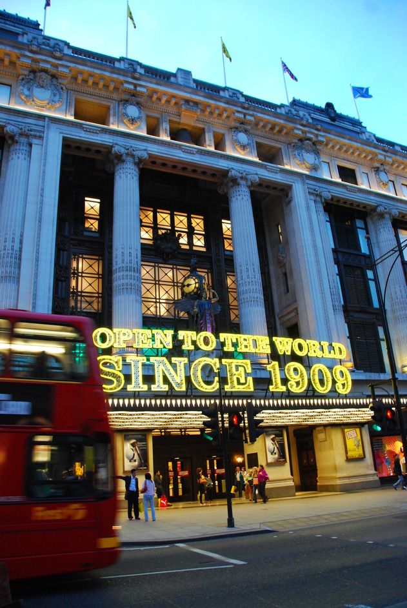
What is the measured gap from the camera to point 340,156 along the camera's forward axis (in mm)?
40156

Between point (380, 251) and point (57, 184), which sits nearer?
point (57, 184)

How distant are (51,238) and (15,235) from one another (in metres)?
1.89

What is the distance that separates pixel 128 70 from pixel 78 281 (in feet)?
50.0

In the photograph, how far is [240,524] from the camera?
1512 cm

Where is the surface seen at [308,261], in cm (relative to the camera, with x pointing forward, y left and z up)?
(3381, -777, 312)

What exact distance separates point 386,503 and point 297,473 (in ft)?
46.9

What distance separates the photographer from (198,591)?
23.3 ft

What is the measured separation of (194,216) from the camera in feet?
128

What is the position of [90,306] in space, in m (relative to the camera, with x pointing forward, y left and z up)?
(32.59, 8.04, -0.16)

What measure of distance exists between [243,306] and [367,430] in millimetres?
11692

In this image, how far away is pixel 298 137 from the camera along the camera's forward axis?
3784 centimetres

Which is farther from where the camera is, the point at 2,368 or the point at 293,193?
the point at 293,193

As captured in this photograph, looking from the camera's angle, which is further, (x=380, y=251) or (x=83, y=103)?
(x=380, y=251)

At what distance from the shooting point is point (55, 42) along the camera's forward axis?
99.5 ft

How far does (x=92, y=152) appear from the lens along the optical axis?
1221 inches

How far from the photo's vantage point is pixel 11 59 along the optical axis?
94.3ft

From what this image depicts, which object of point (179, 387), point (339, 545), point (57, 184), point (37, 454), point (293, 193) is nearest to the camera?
point (37, 454)

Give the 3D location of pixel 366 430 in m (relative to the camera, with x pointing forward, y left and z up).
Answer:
(30.50, -10.88, -8.40)

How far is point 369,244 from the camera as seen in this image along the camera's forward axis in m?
39.8

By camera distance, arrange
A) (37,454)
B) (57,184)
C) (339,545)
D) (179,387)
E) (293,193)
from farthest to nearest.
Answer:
(293,193)
(57,184)
(179,387)
(339,545)
(37,454)

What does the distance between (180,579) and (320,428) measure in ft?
77.9

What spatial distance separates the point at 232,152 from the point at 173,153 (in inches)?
199
